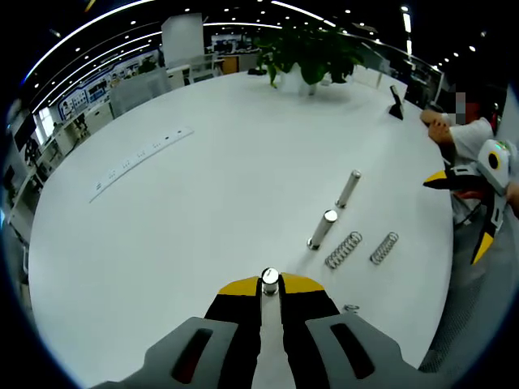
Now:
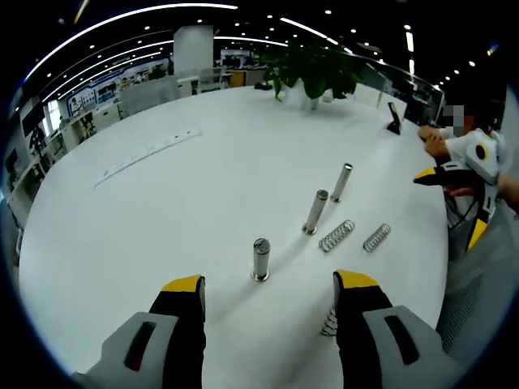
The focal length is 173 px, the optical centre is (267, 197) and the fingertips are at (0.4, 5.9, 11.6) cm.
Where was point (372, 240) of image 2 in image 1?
[379, 251]
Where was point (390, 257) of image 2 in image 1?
[397, 269]
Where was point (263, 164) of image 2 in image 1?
[262, 166]
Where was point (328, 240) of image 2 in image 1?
[335, 255]
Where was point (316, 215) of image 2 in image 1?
[323, 232]
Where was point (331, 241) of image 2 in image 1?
[337, 256]
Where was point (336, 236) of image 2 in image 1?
[343, 250]
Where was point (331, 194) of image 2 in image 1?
[337, 201]
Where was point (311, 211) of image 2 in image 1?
[318, 229]
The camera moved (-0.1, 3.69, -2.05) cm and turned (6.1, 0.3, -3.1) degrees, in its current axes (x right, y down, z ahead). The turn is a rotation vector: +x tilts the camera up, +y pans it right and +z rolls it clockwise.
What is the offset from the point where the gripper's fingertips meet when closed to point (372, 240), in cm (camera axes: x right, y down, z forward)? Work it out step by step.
In image 1: (379, 251)
Lens distortion: too large to triangulate
Depth ≈ 18.0 cm
Right of the camera ≈ 13.0 cm
Down from the camera ≈ 5.3 cm
From the fingertips = (right, down, depth) - fingertips = (13.0, 5.3, 18.0) - (0.4, 5.9, 11.6) = (12.6, -0.6, 6.4) cm
Would the fingertips close on that exact spot? no
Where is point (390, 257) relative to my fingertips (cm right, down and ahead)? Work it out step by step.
In image 1: (397, 269)
Lens distortion: too large to triangulate
Depth ≈ 17.1 cm
Right of the camera ≈ 15.9 cm
Down from the camera ≈ 7.7 cm
From the fingertips = (right, down, depth) - fingertips = (15.9, 7.7, 17.1) - (0.4, 5.9, 11.6) = (15.5, 1.8, 5.5) cm
Would the fingertips close on that exact spot? no
